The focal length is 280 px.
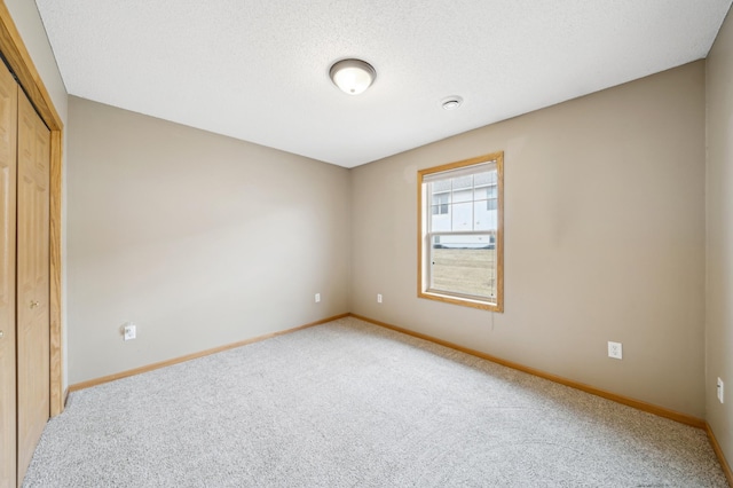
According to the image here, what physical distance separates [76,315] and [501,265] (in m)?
3.68

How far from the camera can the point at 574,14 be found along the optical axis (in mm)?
1462

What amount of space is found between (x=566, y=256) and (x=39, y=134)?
381cm

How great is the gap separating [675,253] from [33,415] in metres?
4.07

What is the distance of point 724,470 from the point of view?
4.81 ft

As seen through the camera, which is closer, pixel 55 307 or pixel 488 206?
pixel 55 307

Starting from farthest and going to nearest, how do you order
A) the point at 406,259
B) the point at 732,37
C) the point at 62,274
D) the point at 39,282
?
the point at 406,259
the point at 62,274
the point at 39,282
the point at 732,37

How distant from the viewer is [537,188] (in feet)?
8.23

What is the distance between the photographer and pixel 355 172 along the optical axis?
171 inches

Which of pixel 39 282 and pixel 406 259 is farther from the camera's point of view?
pixel 406 259

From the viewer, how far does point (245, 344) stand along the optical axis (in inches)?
127

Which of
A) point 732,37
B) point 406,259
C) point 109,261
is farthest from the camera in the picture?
point 406,259

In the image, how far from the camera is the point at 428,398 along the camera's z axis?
2.19m

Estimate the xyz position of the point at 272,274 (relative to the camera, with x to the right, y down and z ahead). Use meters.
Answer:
(-1.17, 0.38, 3.52)

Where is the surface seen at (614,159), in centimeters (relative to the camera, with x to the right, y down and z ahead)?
(186, -63, 212)

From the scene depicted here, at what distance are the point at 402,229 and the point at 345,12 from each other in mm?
2511

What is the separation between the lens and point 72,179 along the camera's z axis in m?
2.26

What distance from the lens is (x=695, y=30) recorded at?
62.1 inches

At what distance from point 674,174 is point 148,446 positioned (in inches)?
147

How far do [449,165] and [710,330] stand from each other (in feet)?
7.59

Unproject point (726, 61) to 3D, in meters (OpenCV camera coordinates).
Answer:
(1.94, -0.98, 1.53)

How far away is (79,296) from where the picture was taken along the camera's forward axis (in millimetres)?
2291

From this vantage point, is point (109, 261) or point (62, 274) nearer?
point (62, 274)
